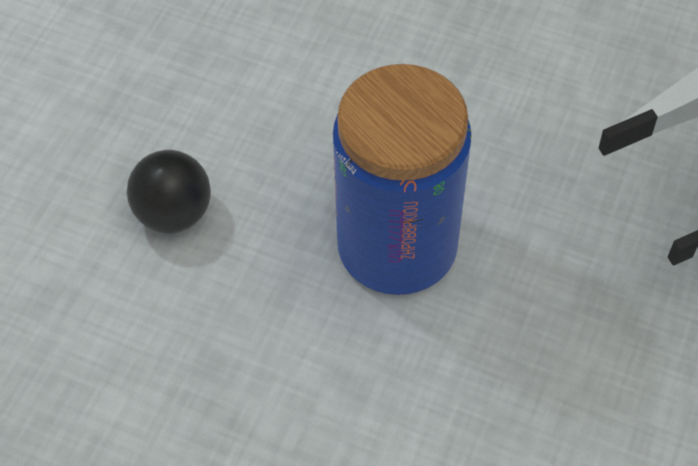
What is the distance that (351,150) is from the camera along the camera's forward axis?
707 mm

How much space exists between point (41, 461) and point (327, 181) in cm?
27.3

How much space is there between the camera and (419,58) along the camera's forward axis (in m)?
0.930

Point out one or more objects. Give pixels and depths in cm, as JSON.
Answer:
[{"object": "jar", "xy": [400, 177], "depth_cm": 70.5}]

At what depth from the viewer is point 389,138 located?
0.707 metres

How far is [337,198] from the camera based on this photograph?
2.533 feet

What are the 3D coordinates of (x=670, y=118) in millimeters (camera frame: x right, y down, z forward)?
(180, -64, 689)

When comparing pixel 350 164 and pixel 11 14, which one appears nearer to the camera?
pixel 350 164

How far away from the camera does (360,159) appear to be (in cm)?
70.6

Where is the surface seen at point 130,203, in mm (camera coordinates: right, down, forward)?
(-146, -20, 826)

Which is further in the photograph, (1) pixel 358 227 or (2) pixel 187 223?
(2) pixel 187 223

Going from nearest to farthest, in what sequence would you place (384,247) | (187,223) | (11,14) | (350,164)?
1. (350,164)
2. (384,247)
3. (187,223)
4. (11,14)

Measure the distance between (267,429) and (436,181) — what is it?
19.7cm

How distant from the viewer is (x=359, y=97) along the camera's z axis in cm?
72.2

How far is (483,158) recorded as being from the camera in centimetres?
88.3

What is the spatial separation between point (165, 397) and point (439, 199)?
0.221 m

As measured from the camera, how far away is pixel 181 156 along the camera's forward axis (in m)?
0.826

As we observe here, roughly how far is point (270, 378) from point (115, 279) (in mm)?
130
